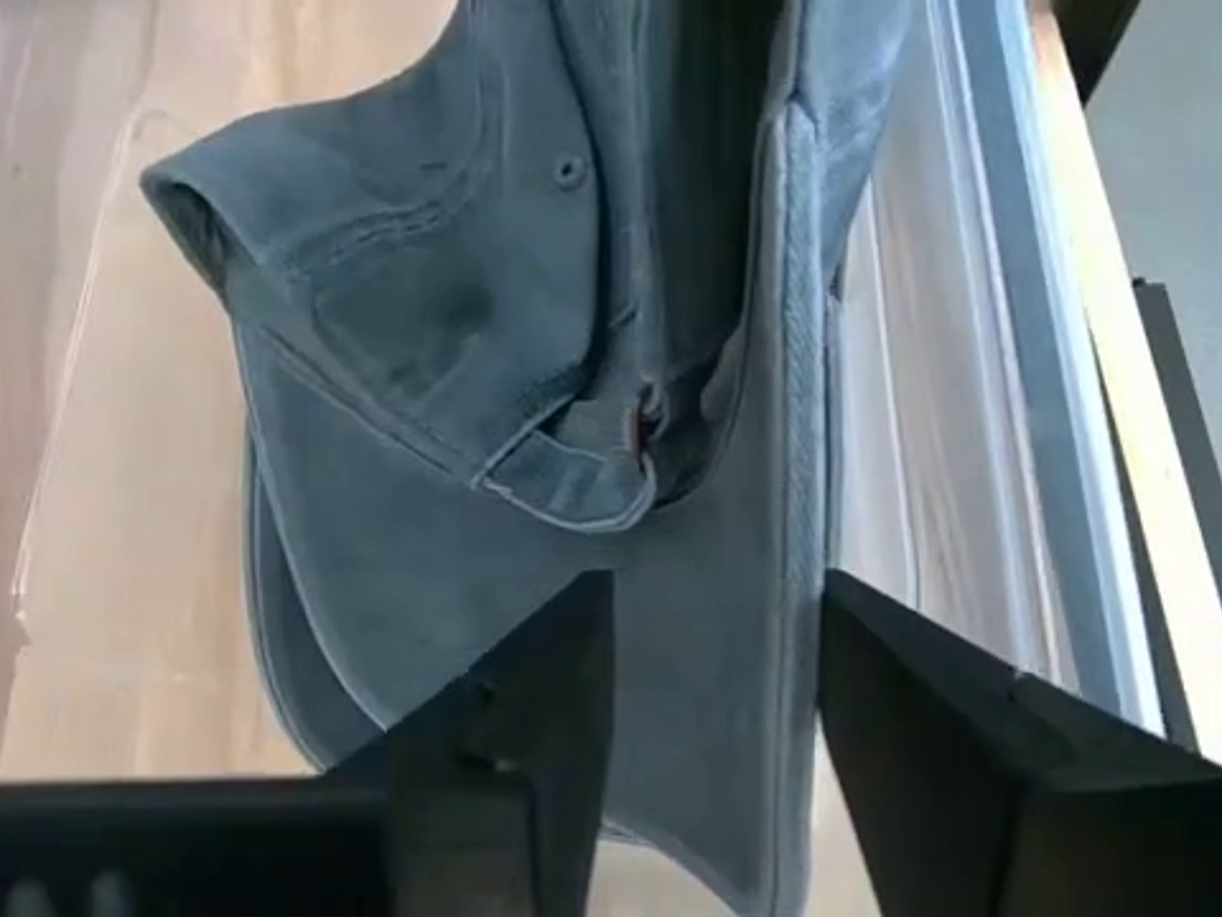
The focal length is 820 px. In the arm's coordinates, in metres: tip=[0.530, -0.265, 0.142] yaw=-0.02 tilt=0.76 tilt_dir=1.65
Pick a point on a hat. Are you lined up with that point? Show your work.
Hat: at (558, 383)
Going straight down, the gripper lands at: (728, 708)
Gap right in the image ≈ -0.029 m
Gap up in the image ≈ 0.044 m
Image right, in the arm's axes = (cos(yaw), sin(yaw)) = (cos(-0.02), sin(-0.02)) = (1.000, -0.020)
Image up, in the arm's axes = (-sin(yaw), cos(yaw)) = (0.020, 1.000)
Move = gap right × image right + gap up × image up = -0.029 × (1.000, -0.020) + 0.044 × (0.020, 1.000) = (-0.028, 0.045) m
Target = tip + move = (0.530, -0.265) + (-0.028, 0.045) = (0.502, -0.220) m
Length of the move = √((-0.028)² + 0.045²) = 0.053 m
Lined up (within 0.02 m)? 0.053 ≥ 0.02, so no
